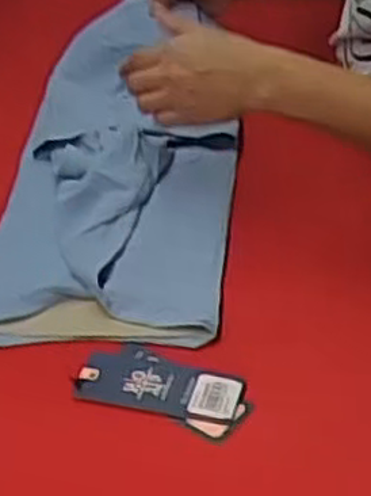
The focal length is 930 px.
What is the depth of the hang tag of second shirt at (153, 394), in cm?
67.8
